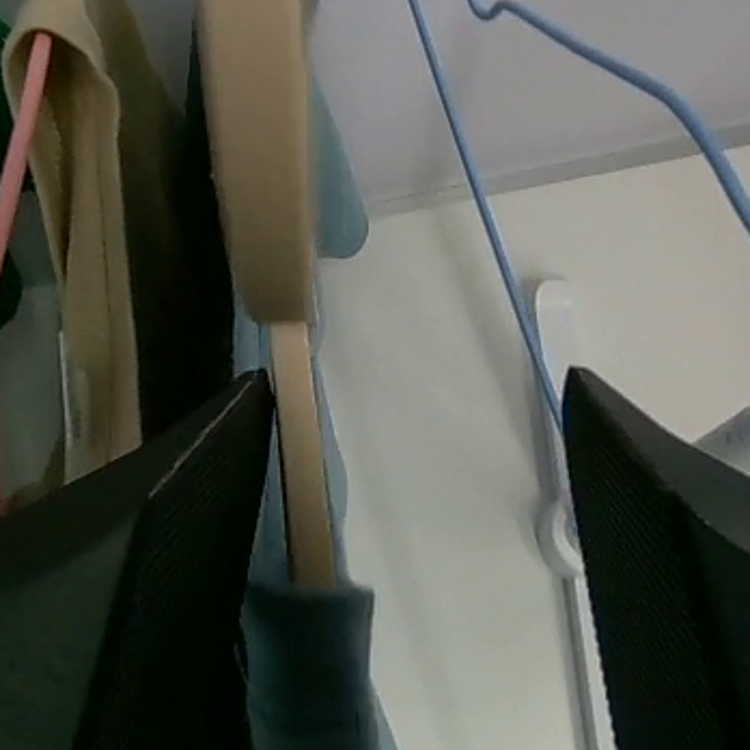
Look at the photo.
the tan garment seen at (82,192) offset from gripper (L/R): Left 93 mm
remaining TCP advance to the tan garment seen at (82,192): 89 mm
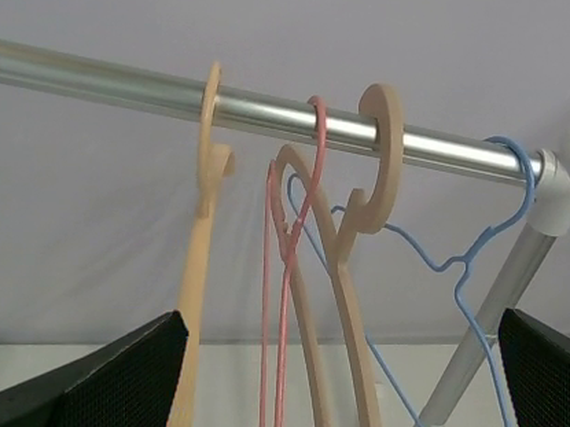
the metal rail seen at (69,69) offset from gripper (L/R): Left 125 mm
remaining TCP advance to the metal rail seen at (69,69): 141 mm
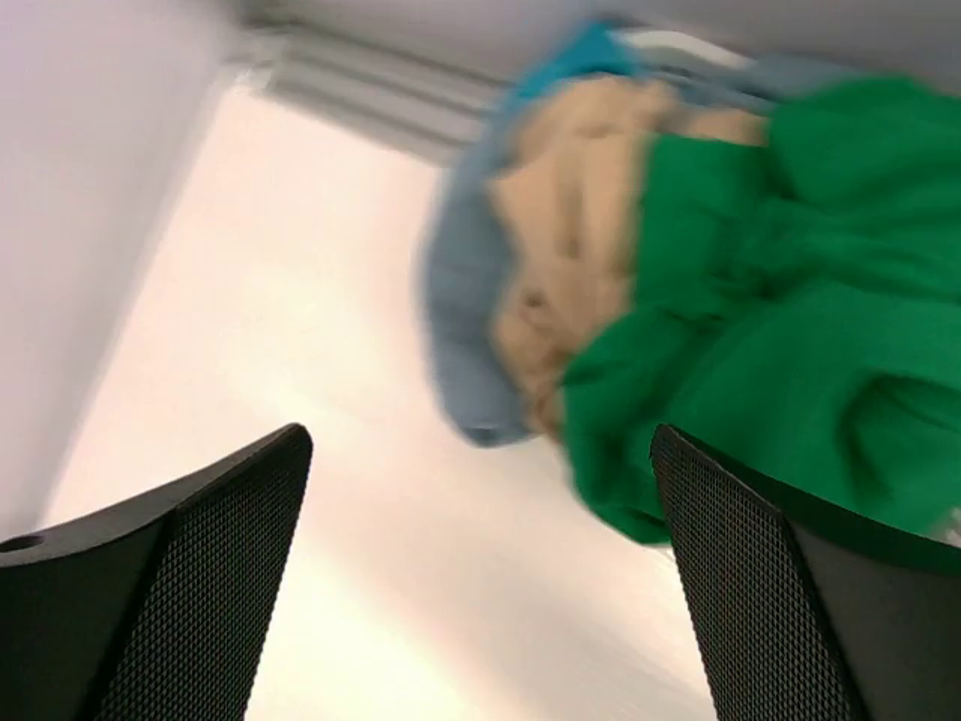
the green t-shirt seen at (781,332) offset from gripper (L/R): Right 112 mm
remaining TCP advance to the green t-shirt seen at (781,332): 67 mm
